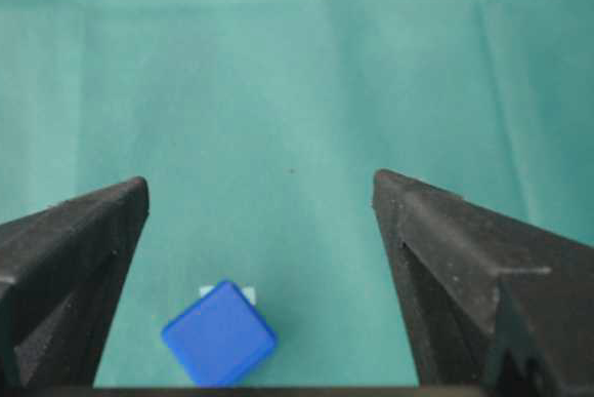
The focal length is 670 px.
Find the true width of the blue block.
1.4 in
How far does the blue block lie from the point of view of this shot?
10.9 in
